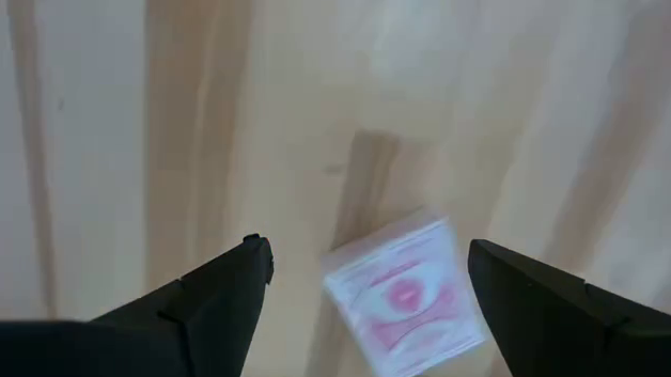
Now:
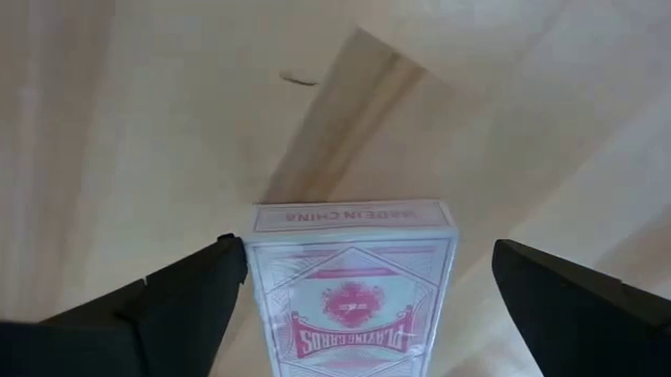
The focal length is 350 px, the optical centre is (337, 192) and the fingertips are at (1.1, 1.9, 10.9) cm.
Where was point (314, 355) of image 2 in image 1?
[397, 344]
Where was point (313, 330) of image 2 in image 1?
[388, 325]
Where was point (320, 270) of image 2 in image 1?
[374, 279]
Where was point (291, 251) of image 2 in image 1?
[353, 272]
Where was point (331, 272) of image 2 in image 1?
[381, 277]
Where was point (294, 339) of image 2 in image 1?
[379, 337]
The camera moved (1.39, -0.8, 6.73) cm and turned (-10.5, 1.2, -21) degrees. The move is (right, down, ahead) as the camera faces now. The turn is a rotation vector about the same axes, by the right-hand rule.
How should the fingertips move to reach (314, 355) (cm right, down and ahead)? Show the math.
In image 1: (397, 344)
Lens distortion: small
With the camera's turn undone = (397, 344) rotated by (10.5, -1.2, 21) degrees = (343, 283)
Shift in y = 283 - 355 = -72 px
Pixels from centre = 283 - 192 = 91 px
Depth = (focal length * move down - pixels from centre * move ahead) / shift = (350 * (-0.8) - 91 * 6.73) / (-72) = (-280 - 612.43) / (-72) = -892.43 / (-72) = 12.4 cm
Right of the camera = (x - centre x) * depth / focal length = (314 - 337) * 12.4 / 350 = -0.8 cm
Down from the camera = (y - centre y) * depth / focal length = (355 - 192) * 12.4 / 350 = 5.8 cm
From the fingertips = (right, down, depth) - fingertips = (-0.8, 5.8, 12.4) - (1.1, 1.9, 10.9) = (-1.9, 3.9, 1.5) cm
Between the fingers? no
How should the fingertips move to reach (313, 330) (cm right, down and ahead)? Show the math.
In image 1: (388, 325)
Lens distortion: small
With the camera's turn undone = (388, 325) rotated by (10.5, -1.2, 21) degrees = (341, 264)
Shift in y = 264 - 330 = -66 px
Pixels from centre = 264 - 192 = 72 px
Depth = (focal length * move down - pixels from centre * move ahead) / shift = (350 * (-0.8) - 72 * 6.73) / (-66) = (-280 - 484.56) / (-66) = -764.56 / (-66) = 11.6 cm
Right of the camera = (x - centre x) * depth / focal length = (313 - 337) * 11.6 / 350 = -0.8 cm
Down from the camera = (y - centre y) * depth / focal length = (330 - 192) * 11.6 / 350 = 4.6 cm
From the fingertips = (right, down, depth) - fingertips = (-0.8, 4.6, 11.6) - (1.1, 1.9, 10.9) = (-1.9, 2.7, 0.7) cm
Between the fingers? no
